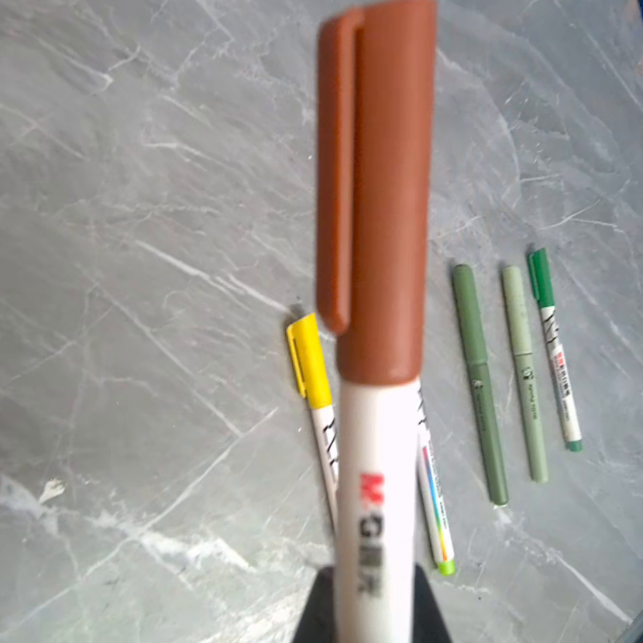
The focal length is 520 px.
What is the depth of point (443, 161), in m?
0.353
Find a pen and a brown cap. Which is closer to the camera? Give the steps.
Pen: pixel (464, 289), depth ≈ 33.0 cm
Brown cap: pixel (376, 43), depth ≈ 5.6 cm
Comparison: 5.6 < 33.0
Closer: brown cap
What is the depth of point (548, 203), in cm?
43.1
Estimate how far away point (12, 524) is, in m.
0.171
